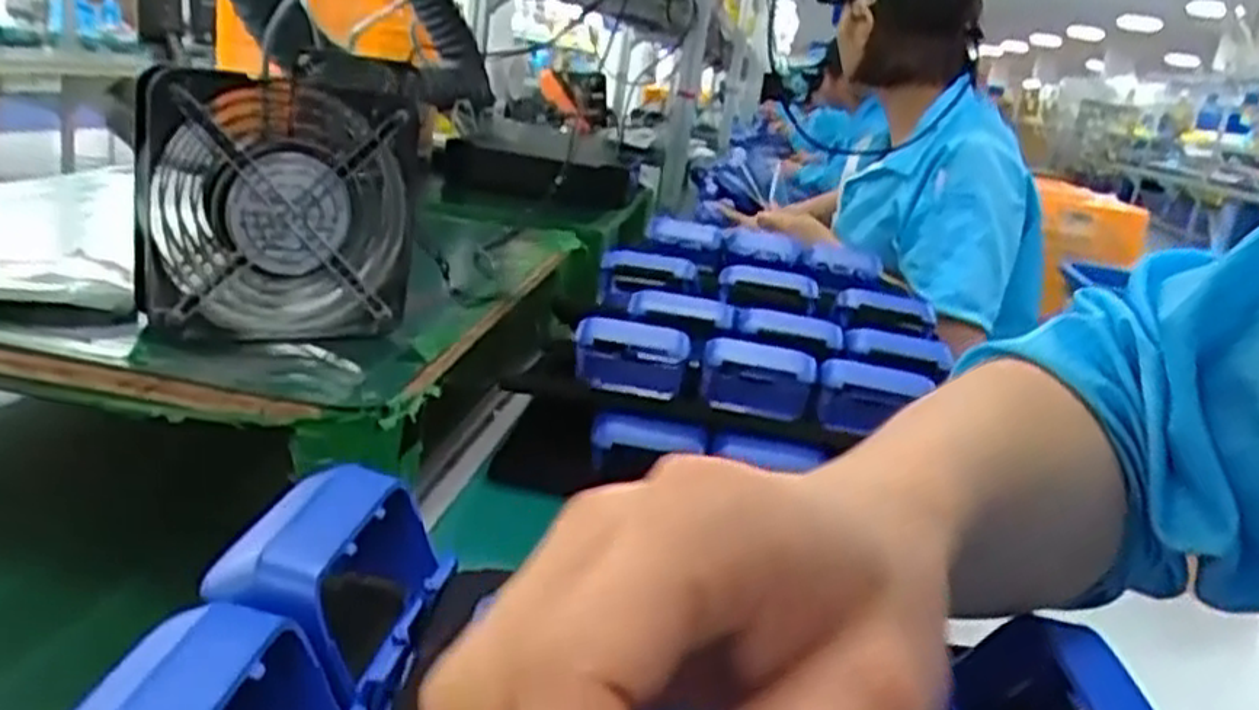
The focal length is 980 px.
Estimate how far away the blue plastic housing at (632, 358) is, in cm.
70.6
